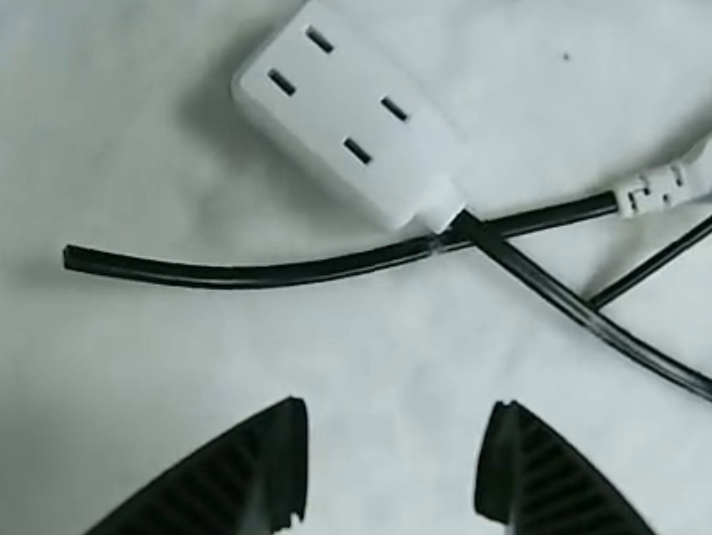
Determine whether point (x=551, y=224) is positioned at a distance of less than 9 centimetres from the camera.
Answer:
No.
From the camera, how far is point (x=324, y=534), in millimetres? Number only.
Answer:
189
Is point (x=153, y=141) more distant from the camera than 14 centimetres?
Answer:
Yes.
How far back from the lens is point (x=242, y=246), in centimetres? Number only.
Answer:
19.3
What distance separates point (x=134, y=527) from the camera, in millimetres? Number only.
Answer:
100
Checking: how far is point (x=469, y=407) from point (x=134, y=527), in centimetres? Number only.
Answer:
10.9
